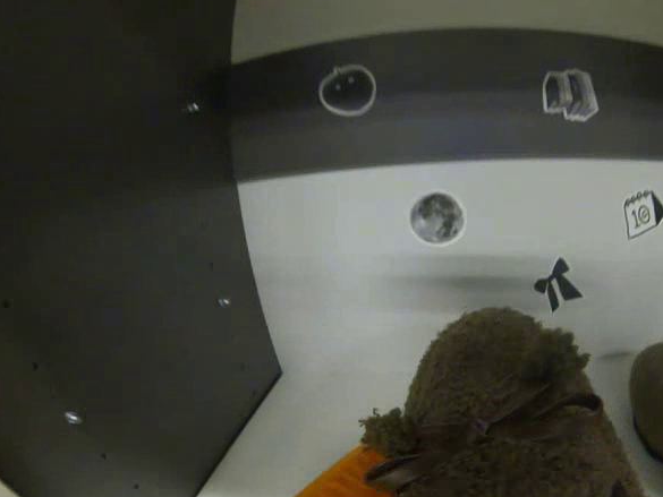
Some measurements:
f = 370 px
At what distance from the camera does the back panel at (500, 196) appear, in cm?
Around 23.3 centimeters.

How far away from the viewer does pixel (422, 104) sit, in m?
Around 0.232 meters.

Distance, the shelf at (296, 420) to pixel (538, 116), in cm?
Around 31.8 centimeters.

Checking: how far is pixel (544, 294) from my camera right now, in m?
Around 0.242 meters.

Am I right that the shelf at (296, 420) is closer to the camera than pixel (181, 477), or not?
No.

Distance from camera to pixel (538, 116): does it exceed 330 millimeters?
No.

